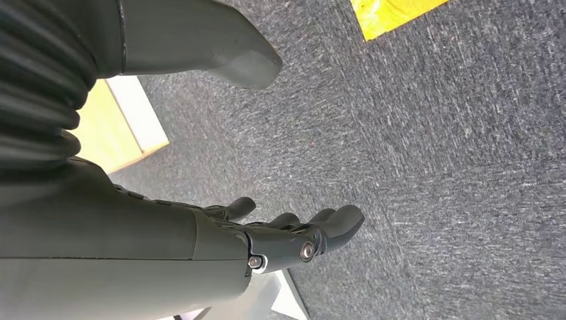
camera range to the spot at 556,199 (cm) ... 53.0
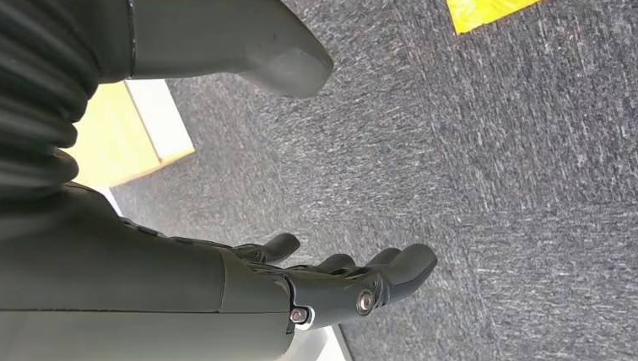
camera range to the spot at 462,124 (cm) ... 64.9
